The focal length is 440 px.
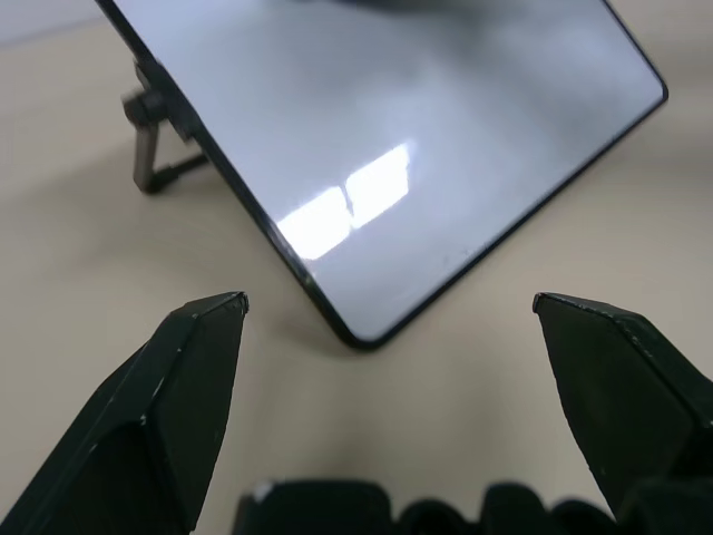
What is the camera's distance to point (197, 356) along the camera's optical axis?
2.84 inches

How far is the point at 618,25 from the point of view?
27.7 cm

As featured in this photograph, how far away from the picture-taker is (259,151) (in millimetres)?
170

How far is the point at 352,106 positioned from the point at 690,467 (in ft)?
0.555

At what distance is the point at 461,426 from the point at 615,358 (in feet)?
0.255

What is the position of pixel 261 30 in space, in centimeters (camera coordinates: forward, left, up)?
(18.2, 4.0, 10.1)

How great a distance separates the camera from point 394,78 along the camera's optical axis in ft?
0.659

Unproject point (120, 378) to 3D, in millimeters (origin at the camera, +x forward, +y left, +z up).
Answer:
(64, 34, -16)

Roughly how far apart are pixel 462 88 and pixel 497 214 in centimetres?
6.6

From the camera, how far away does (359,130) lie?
0.616 feet

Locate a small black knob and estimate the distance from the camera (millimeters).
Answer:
[150,110], 160 millimeters

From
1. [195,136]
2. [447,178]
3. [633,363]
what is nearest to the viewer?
[633,363]

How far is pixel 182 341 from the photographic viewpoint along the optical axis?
6.9 centimetres

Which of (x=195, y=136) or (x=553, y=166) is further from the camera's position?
(x=553, y=166)

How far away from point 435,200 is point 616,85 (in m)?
0.161

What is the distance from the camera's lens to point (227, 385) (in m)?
0.088

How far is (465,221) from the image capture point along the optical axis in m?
0.196

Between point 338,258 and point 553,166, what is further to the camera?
point 553,166
